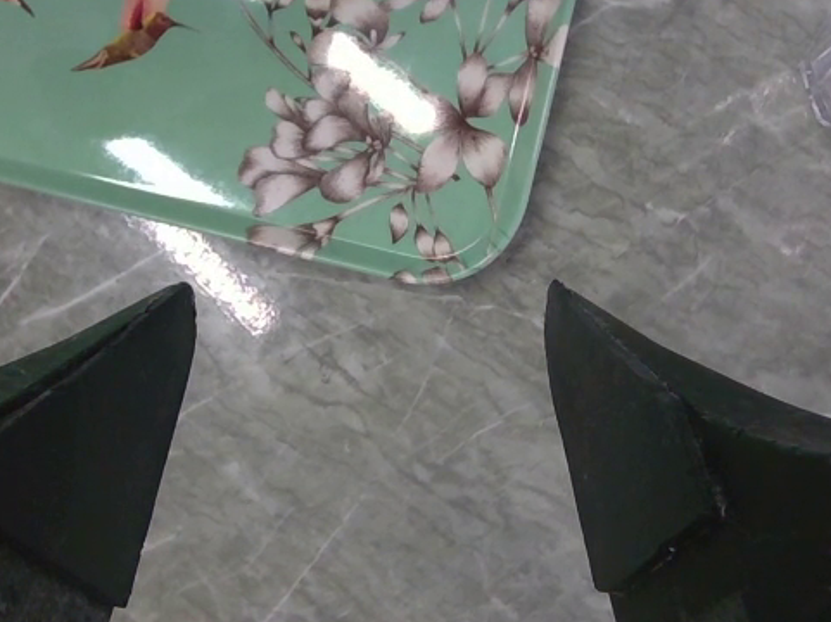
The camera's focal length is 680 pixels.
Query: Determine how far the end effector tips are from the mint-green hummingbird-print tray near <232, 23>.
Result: It's 0.230 meters.
